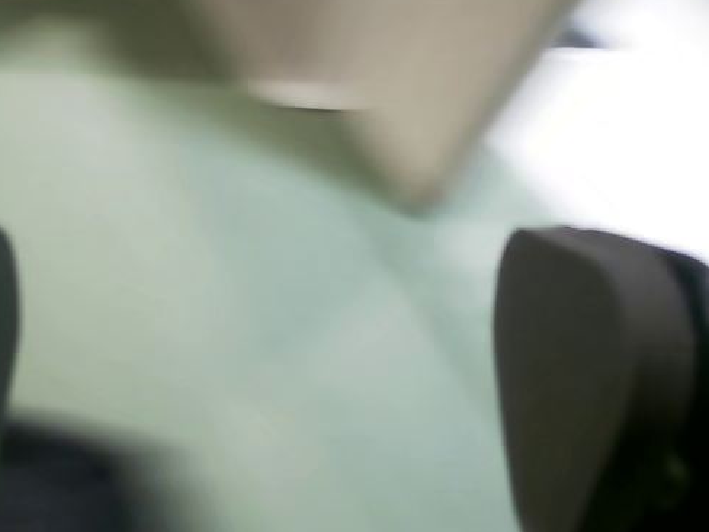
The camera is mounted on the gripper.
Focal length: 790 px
(1) What distance is there between the spot at (100, 426) and the spot at (263, 439), in inches? A rough figure will do. Number only.
Solution: 2
(2) Between the spot at (318, 42) and the spot at (284, 119), what's the distance, in inches? A rough figure will do. Number only.
Solution: 2
(3) What depth does the camera see the spot at (318, 42) at, in inches? A rough figure will do. Number only.
Solution: 17
